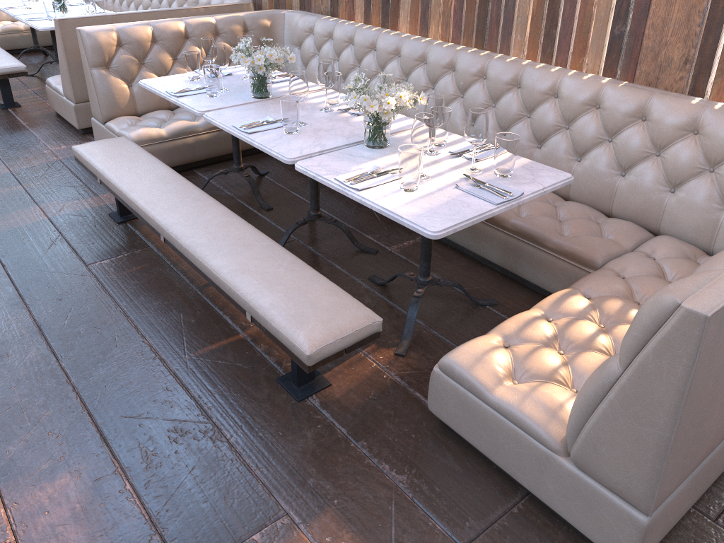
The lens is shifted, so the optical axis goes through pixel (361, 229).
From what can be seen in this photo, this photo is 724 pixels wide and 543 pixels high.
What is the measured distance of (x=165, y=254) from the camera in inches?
125

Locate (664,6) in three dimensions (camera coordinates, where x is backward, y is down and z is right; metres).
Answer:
(-2.85, -1.02, 1.38)

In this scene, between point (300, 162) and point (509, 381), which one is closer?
point (509, 381)

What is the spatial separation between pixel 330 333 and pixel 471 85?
6.90ft

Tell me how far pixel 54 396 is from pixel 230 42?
312 cm

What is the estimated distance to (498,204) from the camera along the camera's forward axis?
2.18 m

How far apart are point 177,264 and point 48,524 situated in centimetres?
147

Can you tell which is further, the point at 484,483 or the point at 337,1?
the point at 337,1

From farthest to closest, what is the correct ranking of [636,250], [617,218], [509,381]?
[617,218]
[636,250]
[509,381]

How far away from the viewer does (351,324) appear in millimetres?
2019

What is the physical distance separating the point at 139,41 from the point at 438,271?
2657mm

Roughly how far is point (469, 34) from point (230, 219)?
78.9 inches

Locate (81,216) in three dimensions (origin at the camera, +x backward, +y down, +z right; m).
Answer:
(-3.55, -0.07, -1.59)

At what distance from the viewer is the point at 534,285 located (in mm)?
2911

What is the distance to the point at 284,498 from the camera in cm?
189

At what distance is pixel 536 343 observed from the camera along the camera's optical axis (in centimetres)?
209

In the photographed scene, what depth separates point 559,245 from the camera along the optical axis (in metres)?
2.73

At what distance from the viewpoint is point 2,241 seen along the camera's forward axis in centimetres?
328

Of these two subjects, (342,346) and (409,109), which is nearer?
(342,346)

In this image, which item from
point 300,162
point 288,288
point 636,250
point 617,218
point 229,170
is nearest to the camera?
point 288,288

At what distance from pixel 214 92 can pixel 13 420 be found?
1.86 metres

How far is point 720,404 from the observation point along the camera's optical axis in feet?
5.18

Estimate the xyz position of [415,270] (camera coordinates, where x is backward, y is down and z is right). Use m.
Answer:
(-3.08, 0.20, 0.26)
